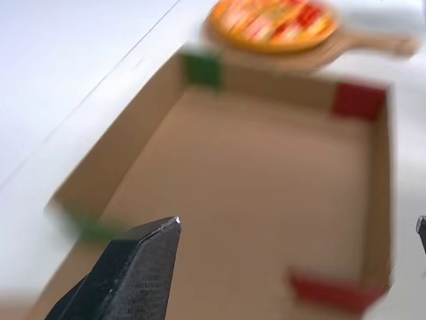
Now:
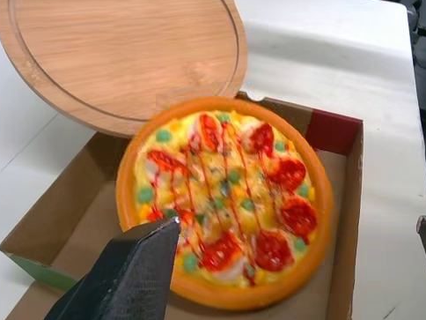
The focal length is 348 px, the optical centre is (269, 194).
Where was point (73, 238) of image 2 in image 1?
[114, 201]
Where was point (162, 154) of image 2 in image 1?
moved
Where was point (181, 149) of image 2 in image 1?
moved
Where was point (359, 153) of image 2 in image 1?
[385, 120]
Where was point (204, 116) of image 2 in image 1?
moved
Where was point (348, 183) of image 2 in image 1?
[377, 148]
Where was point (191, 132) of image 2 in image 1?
moved
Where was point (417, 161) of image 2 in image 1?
out of view
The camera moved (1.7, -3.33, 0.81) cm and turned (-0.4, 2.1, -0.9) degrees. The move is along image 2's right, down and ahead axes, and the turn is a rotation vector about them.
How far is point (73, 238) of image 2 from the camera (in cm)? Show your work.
In image 1: (114, 201)
Lens distortion: small
With the camera's turn undone = (114, 201) rotated by (0.4, -2.1, 0.9) degrees = (98, 196)
Parallax in y = 196 - 238 = -42 px
Pixels from centre = 196 - 194 = 2 px
Depth = (focal length · move down - pixels from centre · move ahead) / parallax = (348 · (-3.33) - 2 · 0.81) / (-42) = (-1158.84 - 1.62) / (-42) = -1160.46 / (-42) = 27.6 cm
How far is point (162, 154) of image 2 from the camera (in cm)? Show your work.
In image 1: it moved, so can't triangulate
Depth ≈ 24.6 cm
